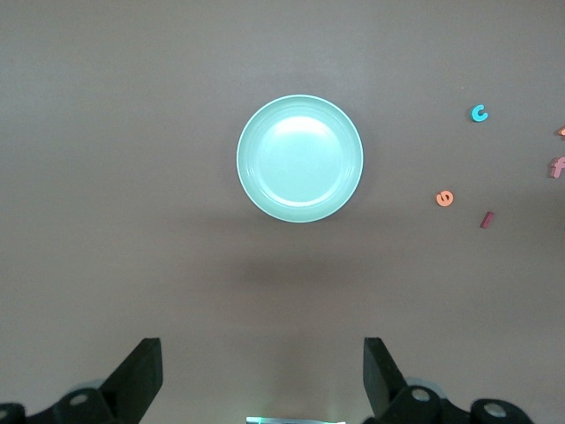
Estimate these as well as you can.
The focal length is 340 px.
the plate at <298, 147> width across - 19.6 cm.
